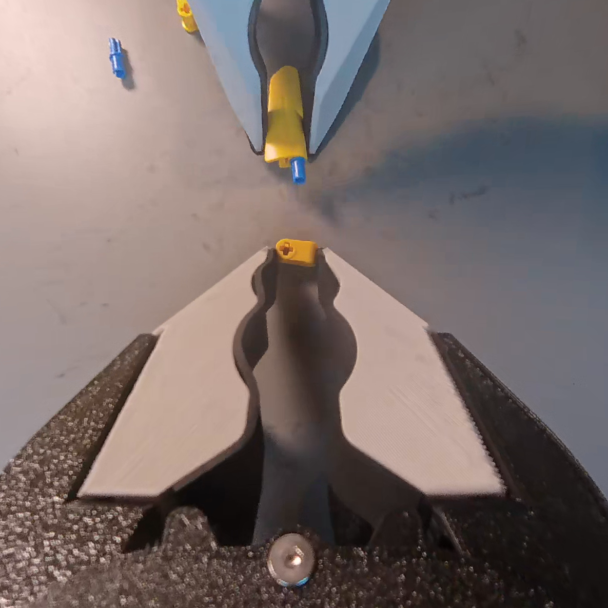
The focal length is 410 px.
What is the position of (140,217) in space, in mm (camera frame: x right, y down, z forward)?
(-62, -33, 157)

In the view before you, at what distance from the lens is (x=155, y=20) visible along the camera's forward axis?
16.9 cm

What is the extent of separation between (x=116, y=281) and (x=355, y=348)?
0.103 meters

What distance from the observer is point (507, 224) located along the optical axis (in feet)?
0.516

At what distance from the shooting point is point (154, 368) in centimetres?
8.7

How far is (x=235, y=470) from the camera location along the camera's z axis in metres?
0.070

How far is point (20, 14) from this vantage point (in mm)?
168

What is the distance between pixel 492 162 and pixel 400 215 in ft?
0.139

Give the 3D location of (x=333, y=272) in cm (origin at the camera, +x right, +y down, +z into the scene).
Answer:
(0.9, -0.9, 12.1)

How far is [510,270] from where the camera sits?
0.508ft

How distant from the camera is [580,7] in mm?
170

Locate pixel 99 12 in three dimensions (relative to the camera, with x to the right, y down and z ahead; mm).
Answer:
(-84, -121, 169)

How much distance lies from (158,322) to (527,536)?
0.420ft

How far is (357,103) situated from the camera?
16.4cm

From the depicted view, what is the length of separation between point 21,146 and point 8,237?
37 millimetres

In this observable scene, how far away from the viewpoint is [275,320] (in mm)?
152
